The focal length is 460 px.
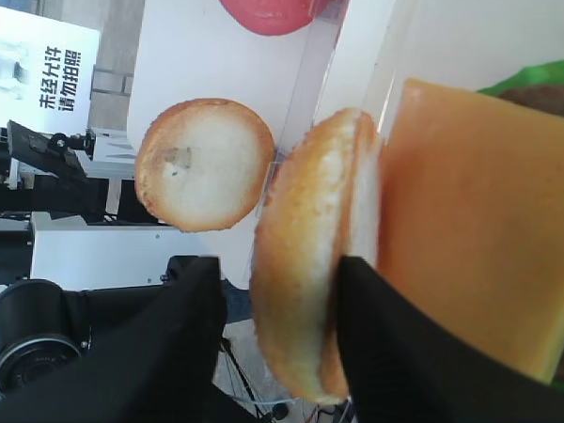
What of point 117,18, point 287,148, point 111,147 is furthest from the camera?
point 117,18

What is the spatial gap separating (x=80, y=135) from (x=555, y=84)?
123.7 cm

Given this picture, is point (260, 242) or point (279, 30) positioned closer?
point (260, 242)

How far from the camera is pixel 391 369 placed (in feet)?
0.248

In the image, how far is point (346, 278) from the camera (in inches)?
4.30

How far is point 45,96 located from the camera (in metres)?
2.613

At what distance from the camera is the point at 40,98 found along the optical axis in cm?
260.7

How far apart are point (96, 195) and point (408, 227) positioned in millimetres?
2259

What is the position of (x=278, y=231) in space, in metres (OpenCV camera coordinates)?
(-0.001, 0.005, 0.119)

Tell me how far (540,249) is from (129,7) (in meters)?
4.175

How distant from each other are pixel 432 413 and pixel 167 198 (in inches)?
10.40

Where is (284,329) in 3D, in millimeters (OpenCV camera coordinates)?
(1, 30, 120)

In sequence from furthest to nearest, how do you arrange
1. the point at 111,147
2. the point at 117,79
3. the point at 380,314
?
1. the point at 117,79
2. the point at 111,147
3. the point at 380,314

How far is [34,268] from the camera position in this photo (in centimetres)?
85.6

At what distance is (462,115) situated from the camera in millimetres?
153

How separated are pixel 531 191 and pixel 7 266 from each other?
0.920m

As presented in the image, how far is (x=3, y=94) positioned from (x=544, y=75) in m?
2.917

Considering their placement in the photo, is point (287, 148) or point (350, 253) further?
point (287, 148)

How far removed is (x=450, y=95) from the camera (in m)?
0.157

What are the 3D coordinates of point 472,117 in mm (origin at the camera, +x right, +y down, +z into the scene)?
(62, -31, 149)

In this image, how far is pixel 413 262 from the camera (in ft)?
0.559

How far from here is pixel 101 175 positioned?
49.58 inches

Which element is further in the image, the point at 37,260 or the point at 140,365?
the point at 37,260
